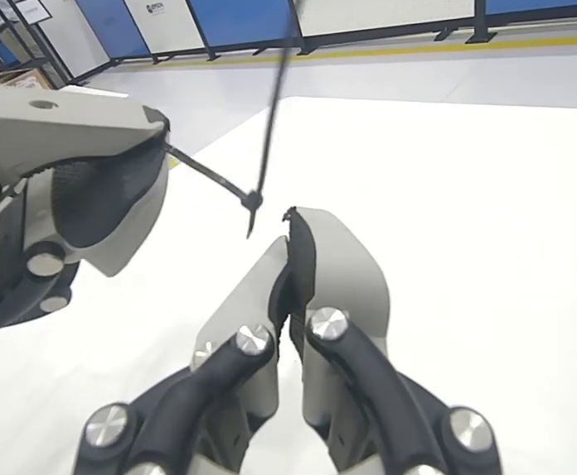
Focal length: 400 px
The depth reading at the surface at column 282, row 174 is 17.0 inches.
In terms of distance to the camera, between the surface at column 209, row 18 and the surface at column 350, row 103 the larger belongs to the surface at column 209, row 18.
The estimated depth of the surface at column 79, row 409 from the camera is 10.6 inches.
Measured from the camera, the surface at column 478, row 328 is 8.8 inches away.
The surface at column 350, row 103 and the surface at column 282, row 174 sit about 6.8 inches from each other.
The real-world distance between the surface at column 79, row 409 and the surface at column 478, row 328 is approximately 11.1 inches.
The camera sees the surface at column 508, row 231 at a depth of 10.7 inches.
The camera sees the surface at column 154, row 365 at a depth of 11.1 inches.
